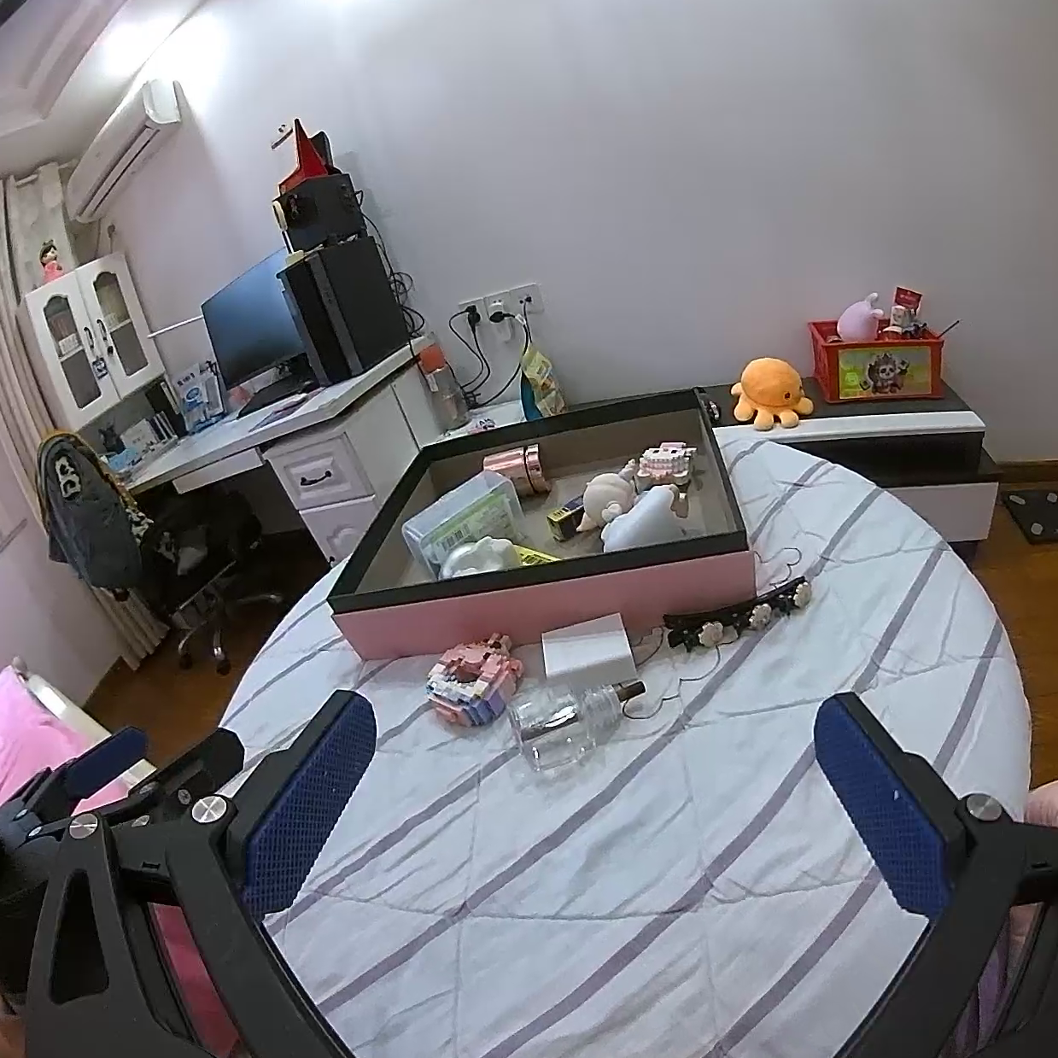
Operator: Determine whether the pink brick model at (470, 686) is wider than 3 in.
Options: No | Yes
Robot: No
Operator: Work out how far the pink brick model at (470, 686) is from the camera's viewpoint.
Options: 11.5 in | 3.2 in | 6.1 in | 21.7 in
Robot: 11.5 in
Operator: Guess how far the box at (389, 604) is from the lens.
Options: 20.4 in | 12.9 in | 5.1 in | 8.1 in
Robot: 12.9 in
